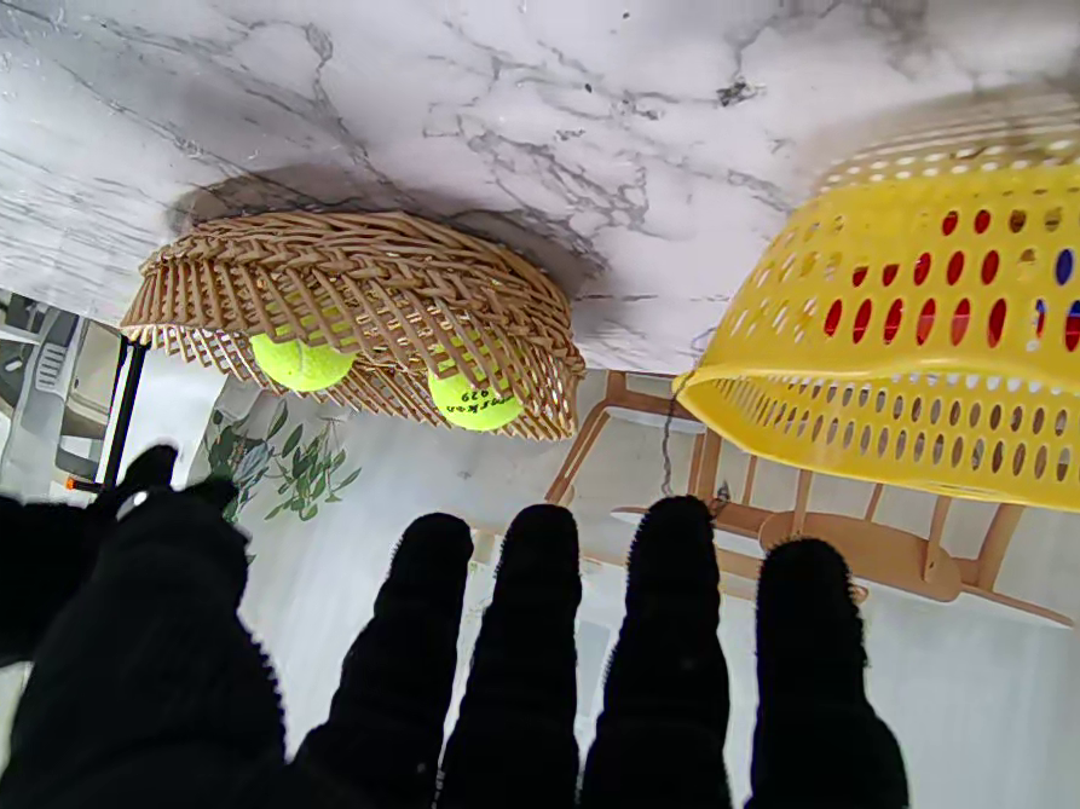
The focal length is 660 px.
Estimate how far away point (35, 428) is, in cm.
159.2
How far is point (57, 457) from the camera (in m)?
1.443
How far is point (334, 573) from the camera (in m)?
0.912
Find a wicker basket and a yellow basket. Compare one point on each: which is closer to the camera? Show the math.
Wicker basket: at (383, 285), depth ≈ 28.0 cm
Yellow basket: at (995, 340), depth ≈ 14.3 cm
Depths: 14.3 < 28.0
Closer: yellow basket
